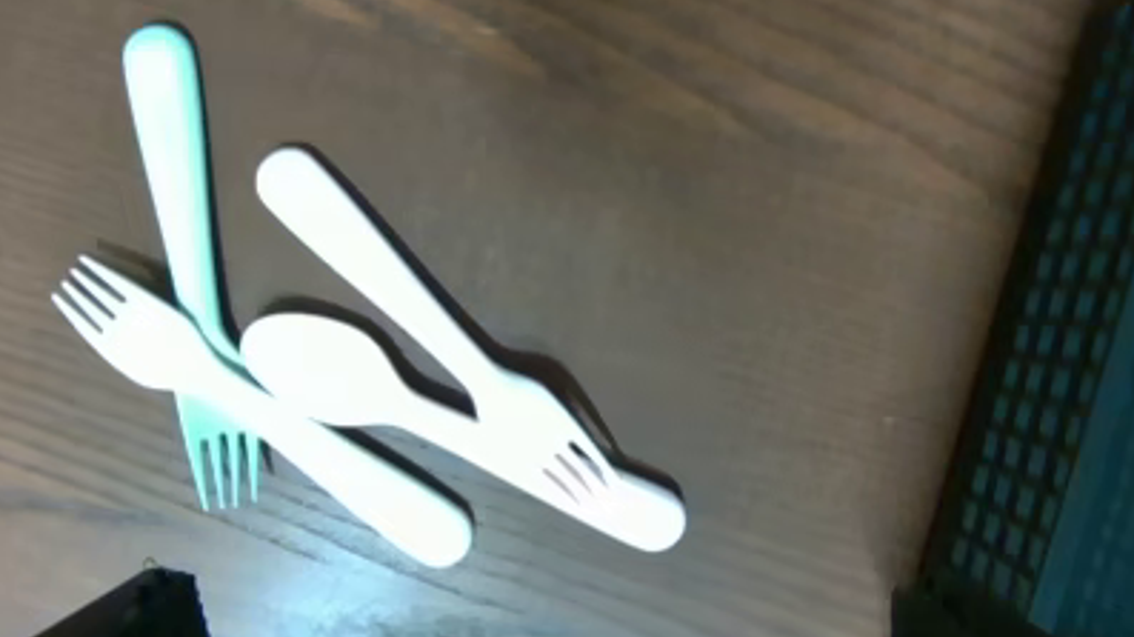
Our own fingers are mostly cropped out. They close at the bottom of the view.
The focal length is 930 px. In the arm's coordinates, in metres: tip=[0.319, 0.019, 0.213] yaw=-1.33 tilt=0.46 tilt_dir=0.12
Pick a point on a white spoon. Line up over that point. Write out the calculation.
White spoon: at (318, 364)
Where the gripper would land: (498, 396)
Gap right in the image ~ -0.059 m
Gap up in the image ~ 0.009 m
Image right, in the arm's axes = (cos(yaw), sin(yaw)) = (cos(-1.33), sin(-1.33)) = (0.238, -0.971)
Image up, in the arm's axes = (-sin(yaw), cos(yaw)) = (0.971, 0.238)
Move = gap right * image right + gap up * image up = -0.059 * (0.238, -0.971) + 0.009 * (0.971, 0.238) = (-0.005, 0.059) m
New position = tip + move = (0.319, 0.019) + (-0.005, 0.059) = (0.314, 0.078) m
Distance to move = sqrt((-0.005)**2 + 0.059**2) = 0.059 m
Lined up before the move (within 0.02 m)? 0.059 >= 0.02, so no
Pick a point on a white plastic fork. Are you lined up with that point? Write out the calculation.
White plastic fork: at (521, 415)
Where the gripper would land: (498, 396)
Gap right in the image ~ 0.008 m
Gap up in the image ~ -0.006 m
Image right, in the arm's axes = (cos(yaw), sin(yaw)) = (cos(-1.33), sin(-1.33)) = (0.238, -0.971)
Image up, in the arm's axes = (-sin(yaw), cos(yaw)) = (0.971, 0.238)
Move = gap right * image right + gap up * image up = 0.008 * (0.238, -0.971) + (-0.006) * (0.971, 0.238) = (-0.004, -0.009) m
New position = tip + move = (0.319, 0.019) + (-0.004, -0.009) = (0.315, 0.010) m
Distance to move = sqrt((-0.004)**2 + (-0.009)**2) = 0.010 m
Lined up (within 0.02 m)? 0.010 < 0.02, so yes
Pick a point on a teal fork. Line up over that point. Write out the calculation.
Teal fork: at (161, 49)
Where the gripper would land: (498, 396)
Gap right in the image ~ -0.111 m
Gap up in the image ~ 0.113 m
Image right, in the arm's axes = (cos(yaw), sin(yaw)) = (cos(-1.33), sin(-1.33)) = (0.238, -0.971)
Image up, in the arm's axes = (-sin(yaw), cos(yaw)) = (0.971, 0.238)
Move = gap right * image right + gap up * image up = -0.111 * (0.238, -0.971) + 0.113 * (0.971, 0.238) = (0.083, 0.135) m
New position = tip + move = (0.319, 0.019) + (0.083, 0.135) = (0.402, 0.154) m
Distance to move = sqrt(0.083**2 + 0.135**2) = 0.158 m
Lined up before the move (within 0.02 m)? 0.158 >= 0.02, so no
